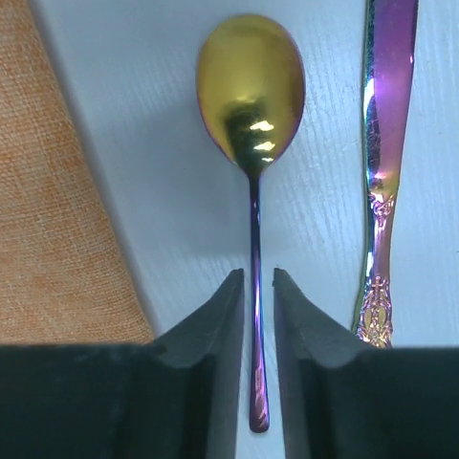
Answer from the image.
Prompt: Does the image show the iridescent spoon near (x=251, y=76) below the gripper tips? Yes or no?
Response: no

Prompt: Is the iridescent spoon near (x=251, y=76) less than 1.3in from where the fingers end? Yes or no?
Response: no

